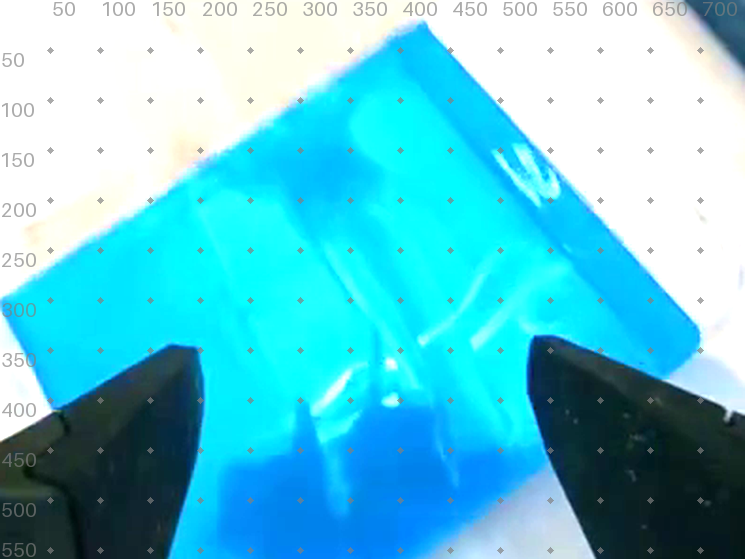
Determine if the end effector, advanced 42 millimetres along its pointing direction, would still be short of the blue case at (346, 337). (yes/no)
Yes.
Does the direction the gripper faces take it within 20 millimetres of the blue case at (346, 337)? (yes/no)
No.
